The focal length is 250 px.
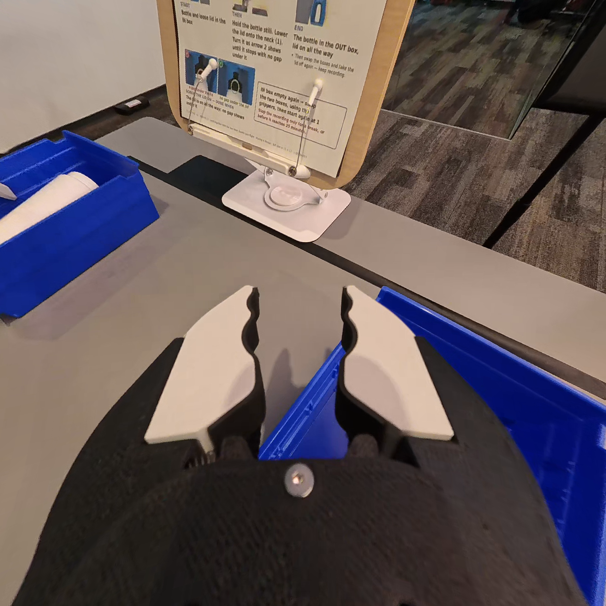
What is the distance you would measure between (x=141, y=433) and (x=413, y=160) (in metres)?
2.295

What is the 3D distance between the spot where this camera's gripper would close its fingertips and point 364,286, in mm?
275

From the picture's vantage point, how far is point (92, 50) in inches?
82.65

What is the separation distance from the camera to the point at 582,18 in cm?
347.1

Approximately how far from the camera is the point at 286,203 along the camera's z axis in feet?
1.614

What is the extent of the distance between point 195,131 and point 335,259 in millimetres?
284

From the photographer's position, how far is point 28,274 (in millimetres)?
356

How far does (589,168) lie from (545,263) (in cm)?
115.6

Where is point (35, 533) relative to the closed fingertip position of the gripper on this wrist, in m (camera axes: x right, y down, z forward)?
(-0.260, 0.232, 0.104)

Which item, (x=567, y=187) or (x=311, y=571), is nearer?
(x=311, y=571)

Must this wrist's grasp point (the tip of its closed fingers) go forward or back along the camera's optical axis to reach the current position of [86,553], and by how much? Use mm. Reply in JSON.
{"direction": "back", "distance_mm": 101}

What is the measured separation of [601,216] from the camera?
1523 mm

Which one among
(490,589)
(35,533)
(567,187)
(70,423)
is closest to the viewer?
(490,589)

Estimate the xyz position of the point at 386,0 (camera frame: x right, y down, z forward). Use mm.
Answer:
(73, -265, 222)

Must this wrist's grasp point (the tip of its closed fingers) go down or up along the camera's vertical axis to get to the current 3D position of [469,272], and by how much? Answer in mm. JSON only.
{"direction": "up", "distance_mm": 43}

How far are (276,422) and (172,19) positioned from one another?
536mm

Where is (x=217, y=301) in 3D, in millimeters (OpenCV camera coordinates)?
(-131, -2, 389)

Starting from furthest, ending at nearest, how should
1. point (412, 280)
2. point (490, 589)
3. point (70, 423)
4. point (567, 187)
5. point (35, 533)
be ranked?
1. point (567, 187)
2. point (412, 280)
3. point (70, 423)
4. point (35, 533)
5. point (490, 589)

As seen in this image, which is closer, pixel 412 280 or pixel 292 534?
pixel 292 534

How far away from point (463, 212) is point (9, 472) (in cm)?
198.1

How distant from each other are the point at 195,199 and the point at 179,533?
0.577 metres

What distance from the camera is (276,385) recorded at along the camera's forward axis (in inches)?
12.66

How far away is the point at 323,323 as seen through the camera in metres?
0.368

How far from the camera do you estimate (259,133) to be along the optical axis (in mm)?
340

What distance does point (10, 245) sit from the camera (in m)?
0.321

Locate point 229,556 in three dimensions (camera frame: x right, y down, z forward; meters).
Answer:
(-0.012, 0.041, 0.041)
